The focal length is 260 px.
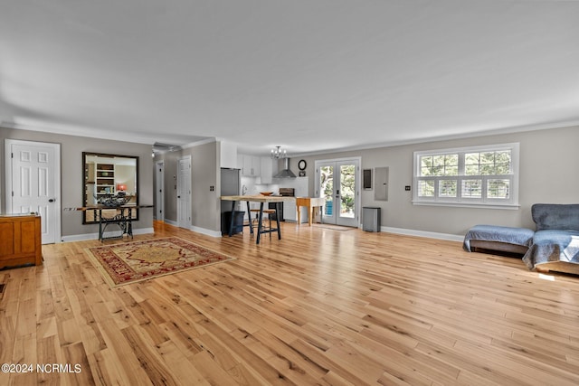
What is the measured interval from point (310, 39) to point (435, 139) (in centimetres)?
505

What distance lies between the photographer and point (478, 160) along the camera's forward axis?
5.54 metres

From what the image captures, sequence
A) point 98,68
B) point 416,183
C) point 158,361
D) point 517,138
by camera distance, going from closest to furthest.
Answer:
1. point 158,361
2. point 98,68
3. point 517,138
4. point 416,183

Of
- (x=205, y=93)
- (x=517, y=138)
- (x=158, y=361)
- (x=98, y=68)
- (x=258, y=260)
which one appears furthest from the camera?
(x=517, y=138)

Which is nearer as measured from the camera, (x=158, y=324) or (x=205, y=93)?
(x=158, y=324)

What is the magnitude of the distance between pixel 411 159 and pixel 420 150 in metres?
0.29

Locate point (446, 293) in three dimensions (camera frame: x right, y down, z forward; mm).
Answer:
(1751, 1121, 2943)

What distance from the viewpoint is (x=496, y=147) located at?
17.3ft

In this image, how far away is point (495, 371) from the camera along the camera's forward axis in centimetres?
168

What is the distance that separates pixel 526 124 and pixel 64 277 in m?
7.57

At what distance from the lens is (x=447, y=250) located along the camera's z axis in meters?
4.91

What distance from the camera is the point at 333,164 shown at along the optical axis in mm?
8188

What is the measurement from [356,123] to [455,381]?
12.9ft

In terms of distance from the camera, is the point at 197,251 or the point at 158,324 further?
the point at 197,251

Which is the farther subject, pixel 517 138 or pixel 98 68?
pixel 517 138

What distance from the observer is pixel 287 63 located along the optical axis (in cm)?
246

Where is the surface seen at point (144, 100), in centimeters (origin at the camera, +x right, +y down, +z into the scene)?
(-193, -122, 350)

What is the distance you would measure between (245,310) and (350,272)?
1681 mm

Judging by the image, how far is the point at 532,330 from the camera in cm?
218

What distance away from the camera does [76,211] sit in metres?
5.52

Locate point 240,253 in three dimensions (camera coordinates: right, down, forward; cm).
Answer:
(-86, 105, 457)

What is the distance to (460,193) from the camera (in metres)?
5.73

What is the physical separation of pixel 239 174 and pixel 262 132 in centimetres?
161
